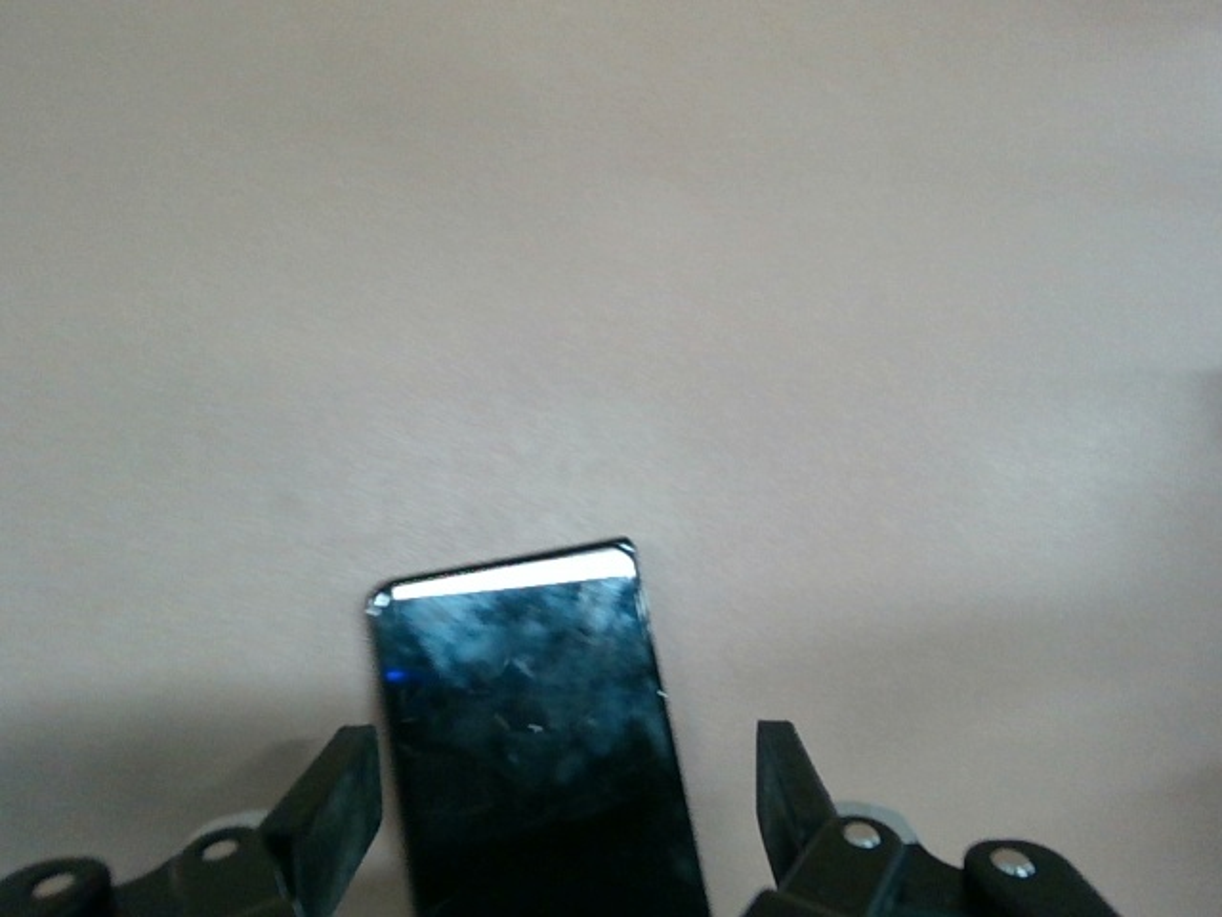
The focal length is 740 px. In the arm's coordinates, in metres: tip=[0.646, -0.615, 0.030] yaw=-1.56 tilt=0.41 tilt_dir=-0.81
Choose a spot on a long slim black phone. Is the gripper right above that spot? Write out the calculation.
Long slim black phone: at (527, 726)
Going straight down, the gripper lands at: (540, 725)
Error right in the image ≈ -0.003 m
Error up in the image ≈ -0.001 m
Image right, in the arm's axes = (cos(yaw), sin(yaw)) = (cos(-1.56), sin(-1.56)) = (0.011, -1.000)
Image up, in the arm's axes = (-sin(yaw), cos(yaw)) = (1.000, 0.011)
Move = error right × image right + error up × image up = -0.003 × (0.011, -1.000) + (-0.001) × (1.000, 0.011) = (-0.001, 0.003) m
New position = tip + move = (0.646, -0.615) + (-0.001, 0.003) = (0.645, -0.612) m
Distance to move = √((-0.001)² + 0.003²) = 0.003 m
Lined up (within 0.02 m)? 0.003 < 0.02, so yes
